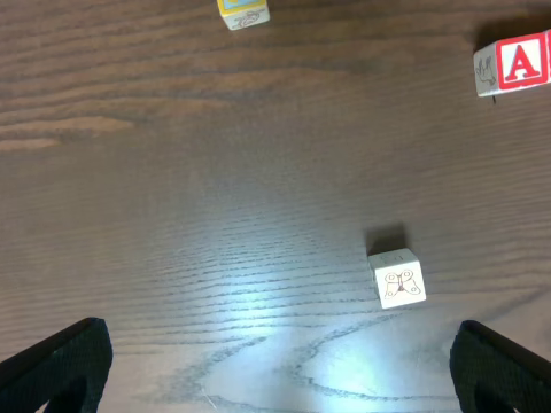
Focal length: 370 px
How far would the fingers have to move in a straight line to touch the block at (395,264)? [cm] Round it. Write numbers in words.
seventeen centimetres
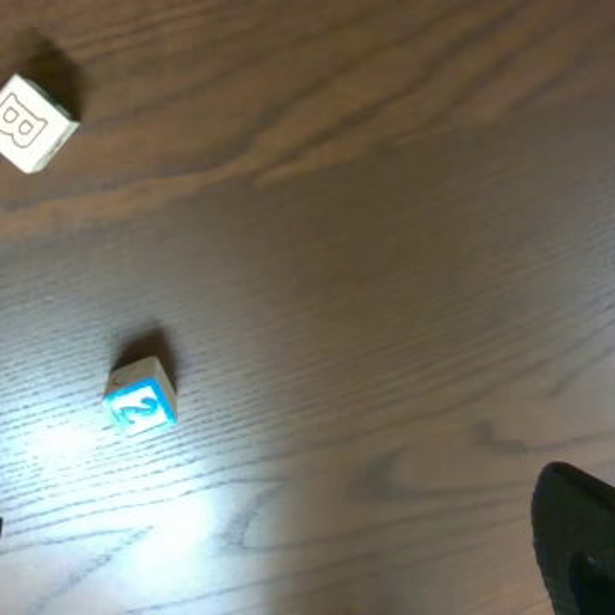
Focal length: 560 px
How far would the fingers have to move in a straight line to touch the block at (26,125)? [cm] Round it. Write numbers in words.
twenty-one centimetres
